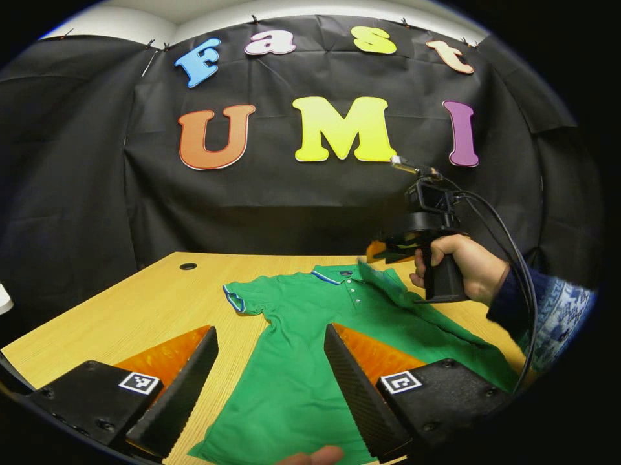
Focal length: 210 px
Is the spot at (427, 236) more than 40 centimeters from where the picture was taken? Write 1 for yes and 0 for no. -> 0
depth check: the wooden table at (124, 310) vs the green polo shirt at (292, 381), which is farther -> wooden table
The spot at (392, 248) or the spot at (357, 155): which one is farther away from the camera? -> spot at (357, 155)
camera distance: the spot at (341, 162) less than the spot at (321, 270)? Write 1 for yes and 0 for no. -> 0
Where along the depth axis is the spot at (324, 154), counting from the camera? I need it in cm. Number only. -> 61.4
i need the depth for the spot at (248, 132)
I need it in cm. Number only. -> 59.3
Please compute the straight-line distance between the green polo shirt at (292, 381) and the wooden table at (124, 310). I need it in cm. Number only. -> 37.1
